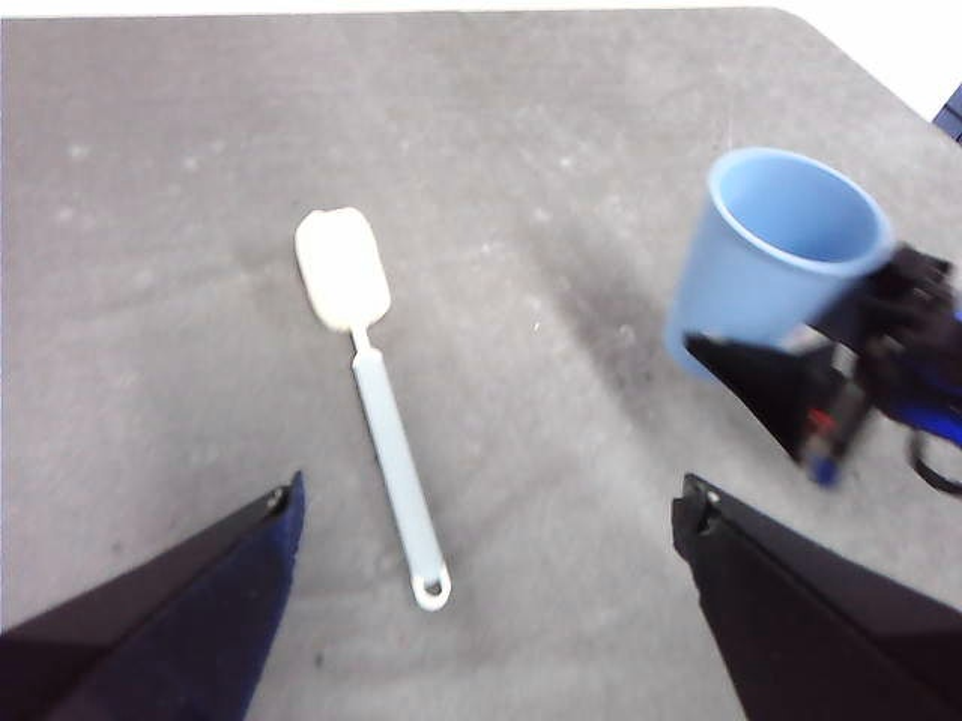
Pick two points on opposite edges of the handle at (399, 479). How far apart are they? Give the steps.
True size ≈ 17.0 cm
Endpoints: (360, 349), (438, 608)
Size in the image = √((438 - 360)² + (608 - 349)²) = 270 px
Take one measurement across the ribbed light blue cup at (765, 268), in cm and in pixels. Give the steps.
True size ≈ 8.2 cm
Endpoints: (708, 195), (806, 321)
Size in the image = √((806 - 708)² + (321 - 195)²) = 160 px
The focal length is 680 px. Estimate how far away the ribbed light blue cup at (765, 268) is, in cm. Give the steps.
Distance from the camera = focal length · true size / size in the image = 680 · 8.2 / 160 = 34.8 cm
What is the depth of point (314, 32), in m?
0.703
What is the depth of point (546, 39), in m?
0.802
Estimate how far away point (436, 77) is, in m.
0.704
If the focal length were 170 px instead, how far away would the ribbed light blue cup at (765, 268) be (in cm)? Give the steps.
Distance from the camera = focal length · true size / size in the image = 170 · 8.2 / 160 = 8.7 cm
